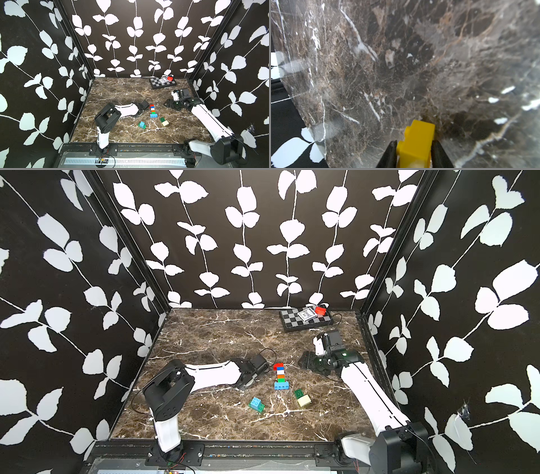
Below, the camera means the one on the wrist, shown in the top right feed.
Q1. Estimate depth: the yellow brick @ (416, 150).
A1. 8.1 cm

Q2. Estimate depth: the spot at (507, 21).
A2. 5.4 cm

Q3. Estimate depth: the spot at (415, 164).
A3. 8.2 cm

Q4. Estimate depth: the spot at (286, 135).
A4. 45.3 cm

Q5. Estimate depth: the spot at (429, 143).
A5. 8.5 cm

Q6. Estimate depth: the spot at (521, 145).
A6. 6.6 cm

